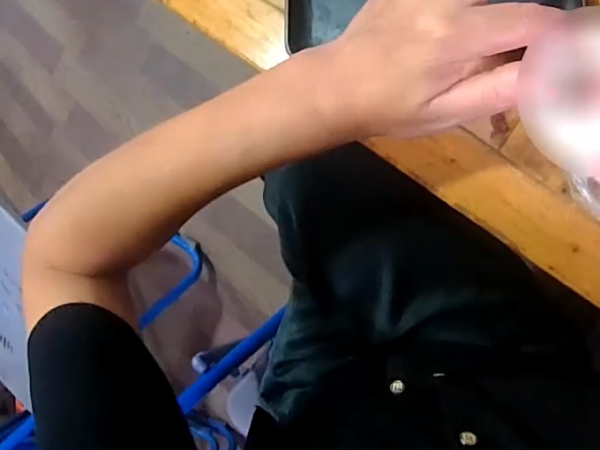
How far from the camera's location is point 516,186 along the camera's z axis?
0.368 metres

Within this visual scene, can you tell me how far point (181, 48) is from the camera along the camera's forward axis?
119.3cm

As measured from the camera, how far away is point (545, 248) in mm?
367

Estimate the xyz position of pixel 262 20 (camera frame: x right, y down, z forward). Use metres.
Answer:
(-0.035, -0.169, 0.434)

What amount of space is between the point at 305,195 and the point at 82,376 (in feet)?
0.766

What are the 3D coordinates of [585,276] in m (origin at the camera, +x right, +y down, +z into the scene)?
(0.207, 0.042, 0.358)

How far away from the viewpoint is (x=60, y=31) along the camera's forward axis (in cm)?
139.0

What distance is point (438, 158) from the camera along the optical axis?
15.26 inches

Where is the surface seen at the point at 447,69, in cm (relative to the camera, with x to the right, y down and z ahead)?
(6.5, -6.9, 22.9)

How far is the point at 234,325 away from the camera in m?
1.273

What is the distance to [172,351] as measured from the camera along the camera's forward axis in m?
1.401

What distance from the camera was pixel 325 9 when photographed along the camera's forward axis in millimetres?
403

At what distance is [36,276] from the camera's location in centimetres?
31.5
